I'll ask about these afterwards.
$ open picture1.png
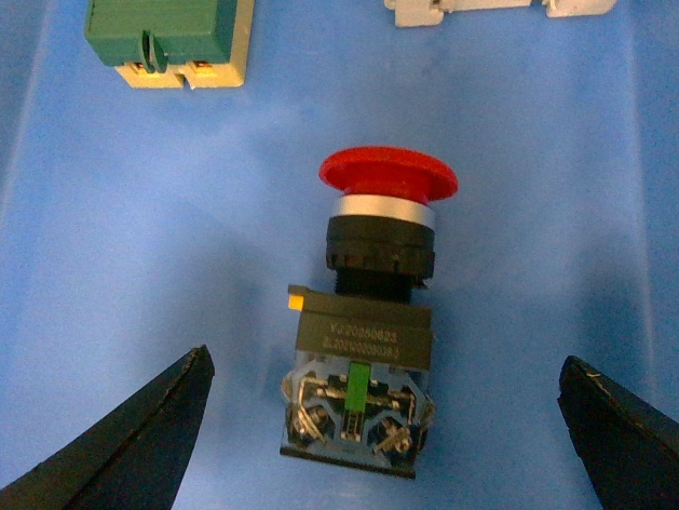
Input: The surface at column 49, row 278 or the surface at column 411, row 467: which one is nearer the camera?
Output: surface at column 411, row 467
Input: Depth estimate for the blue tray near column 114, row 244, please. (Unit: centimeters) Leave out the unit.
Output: 14.9
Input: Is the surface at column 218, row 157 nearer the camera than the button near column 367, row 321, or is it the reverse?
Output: button near column 367, row 321
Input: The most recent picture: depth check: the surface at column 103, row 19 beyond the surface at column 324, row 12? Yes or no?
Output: no
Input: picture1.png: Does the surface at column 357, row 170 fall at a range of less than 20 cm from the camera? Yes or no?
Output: yes
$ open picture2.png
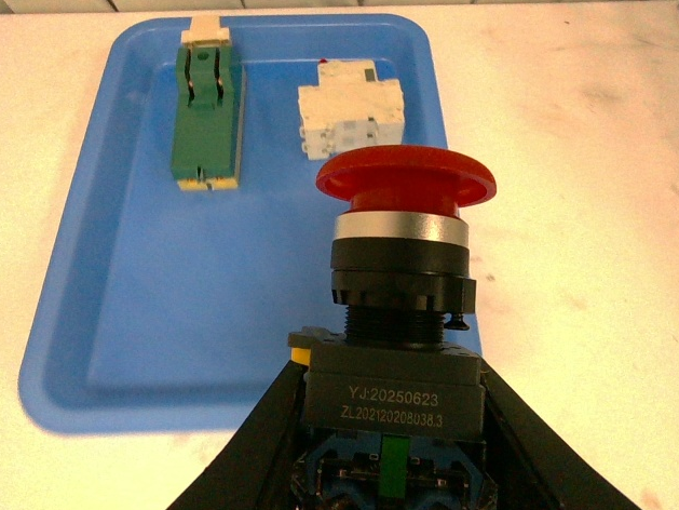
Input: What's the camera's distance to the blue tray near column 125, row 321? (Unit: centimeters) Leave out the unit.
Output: 27.9
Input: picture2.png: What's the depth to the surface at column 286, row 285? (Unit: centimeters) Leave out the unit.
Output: 29.1
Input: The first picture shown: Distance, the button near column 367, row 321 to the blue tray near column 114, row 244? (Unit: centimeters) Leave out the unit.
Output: 9.9
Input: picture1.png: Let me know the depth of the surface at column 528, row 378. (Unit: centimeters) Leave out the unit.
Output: 12.4
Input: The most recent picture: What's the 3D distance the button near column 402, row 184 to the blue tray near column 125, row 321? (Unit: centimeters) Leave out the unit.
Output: 25.3
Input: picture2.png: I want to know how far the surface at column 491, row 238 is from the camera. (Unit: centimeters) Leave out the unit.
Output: 31.1
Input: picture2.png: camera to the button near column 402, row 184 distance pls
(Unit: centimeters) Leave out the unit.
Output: 8.4
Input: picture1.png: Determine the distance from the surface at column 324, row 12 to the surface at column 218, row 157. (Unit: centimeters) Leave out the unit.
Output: 6.6
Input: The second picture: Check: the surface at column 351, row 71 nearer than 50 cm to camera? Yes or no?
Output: yes
